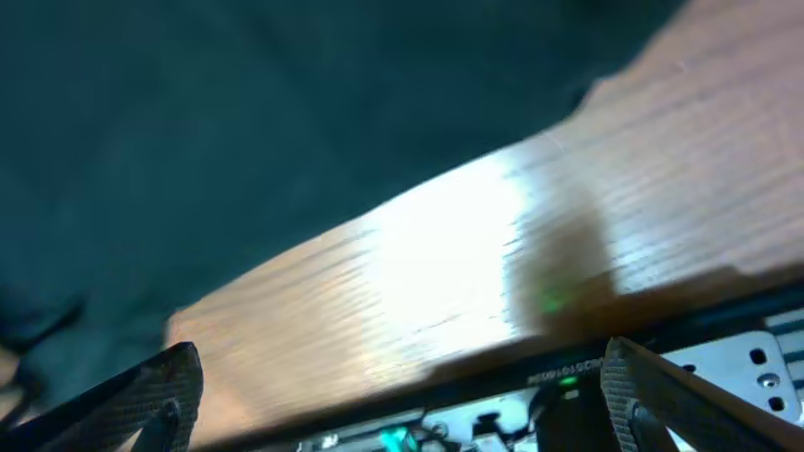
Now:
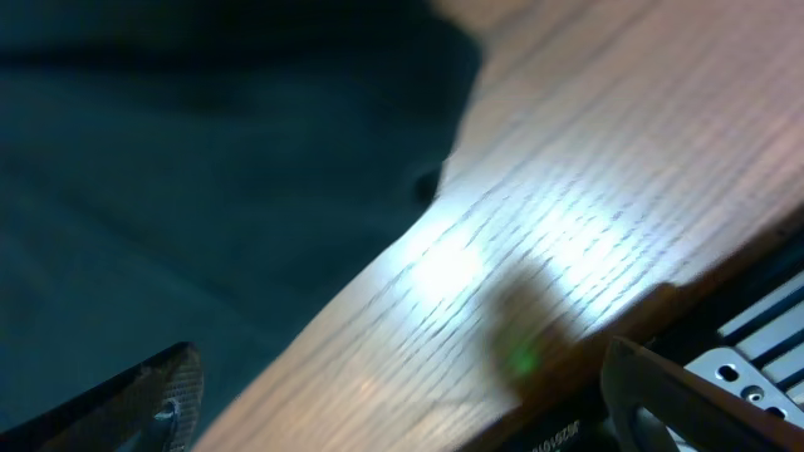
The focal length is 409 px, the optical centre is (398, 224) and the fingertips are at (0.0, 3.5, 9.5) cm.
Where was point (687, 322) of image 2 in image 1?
[736, 306]
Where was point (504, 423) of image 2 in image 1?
[522, 346]
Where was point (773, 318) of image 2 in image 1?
out of view
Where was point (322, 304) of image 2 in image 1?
[412, 184]
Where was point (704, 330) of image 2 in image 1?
[751, 316]
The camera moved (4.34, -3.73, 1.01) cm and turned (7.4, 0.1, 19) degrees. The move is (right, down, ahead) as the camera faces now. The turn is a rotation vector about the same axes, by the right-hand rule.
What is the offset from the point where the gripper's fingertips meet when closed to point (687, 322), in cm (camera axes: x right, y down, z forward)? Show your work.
Same point in image 1: (736, 306)
Lens distortion: small
Corrected for the turn = (736, 306) rotated by (-7.4, -0.1, -19) degrees = (757, 243)
Parallax in y = 243 - 322 = -79 px
Pixels from centre = 243 - 224 = 19 px
Depth = (focal length * move down - pixels from centre * move ahead) / parallax = (409 * (-3.73) - 19 * 1.01) / (-79) = (-1525.57 - 19.19) / (-79) = -1544.76 / (-79) = 19.6 cm
Right of the camera ~ 14.1 cm
Down from the camera ~ 4.8 cm
Offset = (right, down, depth) - fingertips = (14.1, 4.8, 19.6) - (0.0, 3.5, 9.5) = (14.1, 1.3, 10.1) cm
Between the fingers? no
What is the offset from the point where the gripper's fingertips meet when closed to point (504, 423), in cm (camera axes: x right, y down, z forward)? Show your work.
Same point in image 1: (522, 346)
Lens distortion: small
Corrected for the turn = (522, 346) rotated by (-7.4, -0.1, -19) degrees = (570, 355)
Parallax in y = 355 - 423 = -68 px
Pixels from centre = 355 - 224 = 131 px
Depth = (focal length * move down - pixels from centre * move ahead) / parallax = (409 * (-3.73) - 131 * 1.01) / (-68) = (-1525.57 - 132.31) / (-68) = -1657.88 / (-68) = 24.4 cm
Right of the camera = (x - centre x) * depth / focal length = (504 - 398) * 24.4 / 409 = 6.3 cm
Down from the camera = (y - centre y) * depth / focal length = (423 - 224) * 24.4 / 409 = 11.9 cm
Offset = (right, down, depth) - fingertips = (6.3, 11.9, 24.4) - (0.0, 3.5, 9.5) = (6.3, 8.4, 14.9) cm
Between the fingers? no
